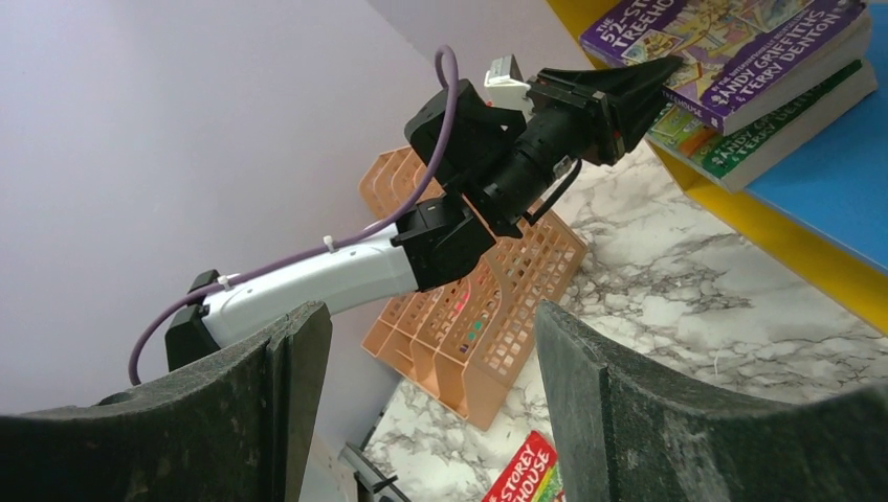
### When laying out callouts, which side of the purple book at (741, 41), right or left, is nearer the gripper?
Left.

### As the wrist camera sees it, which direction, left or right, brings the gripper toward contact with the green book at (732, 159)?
Right.

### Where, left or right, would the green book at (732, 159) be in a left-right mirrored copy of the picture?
Left.

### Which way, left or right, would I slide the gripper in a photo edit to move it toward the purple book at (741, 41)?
Right.

